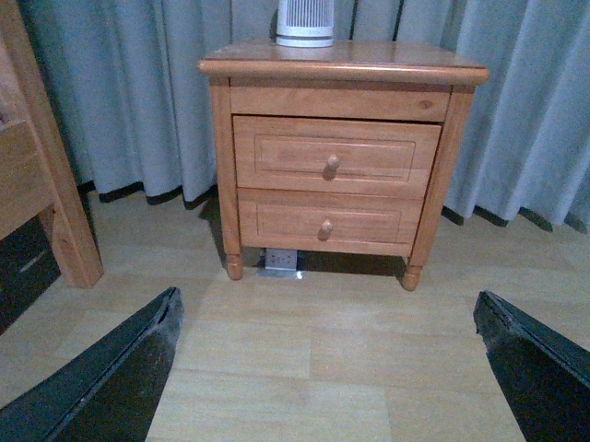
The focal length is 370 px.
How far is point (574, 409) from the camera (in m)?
0.071
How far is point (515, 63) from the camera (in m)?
0.801
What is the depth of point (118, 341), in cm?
7.7
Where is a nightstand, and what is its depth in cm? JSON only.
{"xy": [222, 183], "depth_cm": 68.8}
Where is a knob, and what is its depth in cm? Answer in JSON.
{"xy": [333, 162], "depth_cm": 64.2}
